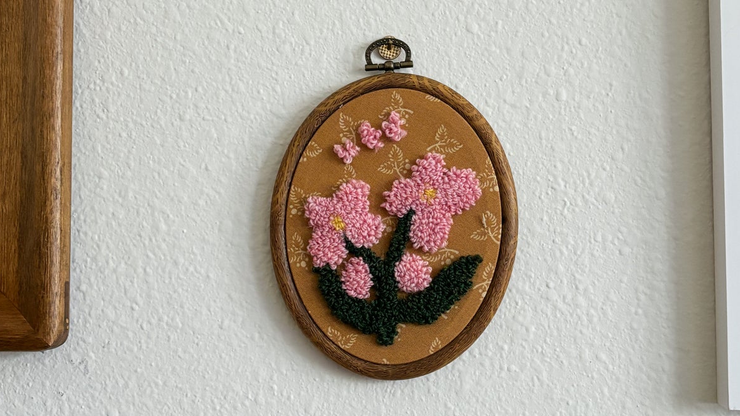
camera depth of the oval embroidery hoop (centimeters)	53.0
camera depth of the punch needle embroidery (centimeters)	52.5
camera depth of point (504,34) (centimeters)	54.4
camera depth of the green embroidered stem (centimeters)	52.4
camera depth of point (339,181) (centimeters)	53.3
